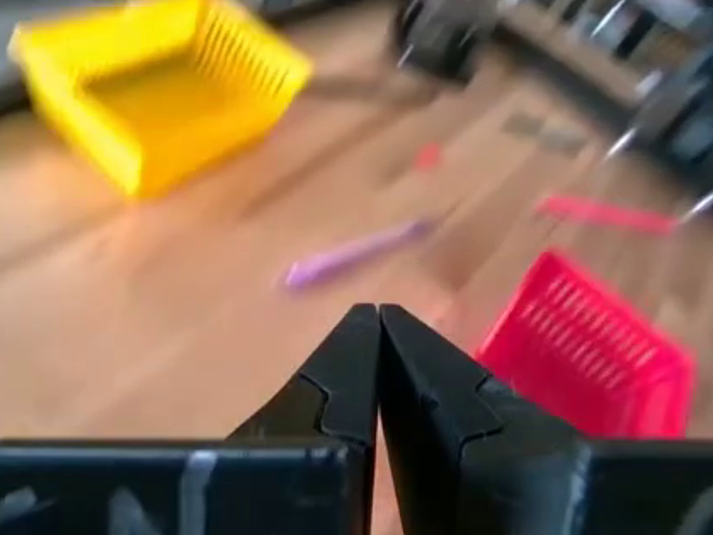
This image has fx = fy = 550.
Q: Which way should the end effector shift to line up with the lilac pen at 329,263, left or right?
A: left
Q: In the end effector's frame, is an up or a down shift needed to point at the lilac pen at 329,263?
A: down
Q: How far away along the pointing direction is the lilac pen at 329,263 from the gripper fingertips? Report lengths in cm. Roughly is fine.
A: 23
